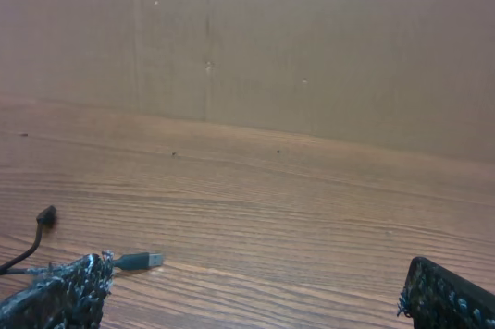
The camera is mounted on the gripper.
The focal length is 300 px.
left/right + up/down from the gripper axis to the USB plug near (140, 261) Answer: Left: 0.124 meters, down: 0.146 meters
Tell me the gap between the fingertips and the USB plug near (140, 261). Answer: Roughly 0.250 meters
